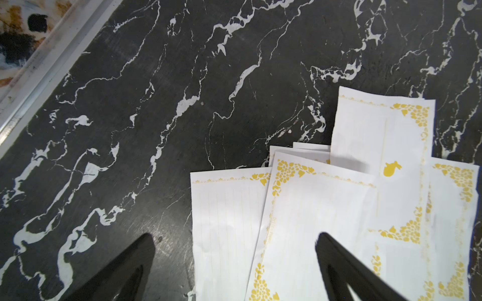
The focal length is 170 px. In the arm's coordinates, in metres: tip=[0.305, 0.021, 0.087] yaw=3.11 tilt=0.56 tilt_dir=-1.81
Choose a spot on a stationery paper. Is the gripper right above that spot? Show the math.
Stationery paper: pixel (228, 193)
Where the gripper would land: (226, 206)
Gap right in the image ~ 0.003 m
Gap up in the image ~ 0.012 m
Image right, in the arm's axes = (cos(yaw), sin(yaw)) = (cos(3.11), sin(3.11)) = (-1.000, 0.032)
Image up, in the arm's axes = (-sin(yaw), cos(yaw)) = (-0.032, -1.000)
Move = gap right * image right + gap up * image up = 0.003 * (-1.000, 0.032) + 0.012 * (-0.032, -1.000) = (-0.003, -0.012) m
New position = tip + move = (0.305, 0.021) + (-0.003, -0.012) = (0.302, 0.009) m
Length of the move = sqrt((-0.003)**2 + (-0.012)**2) = 0.012 m
Lined up (within 0.02 m)? 0.012 < 0.02, so yes
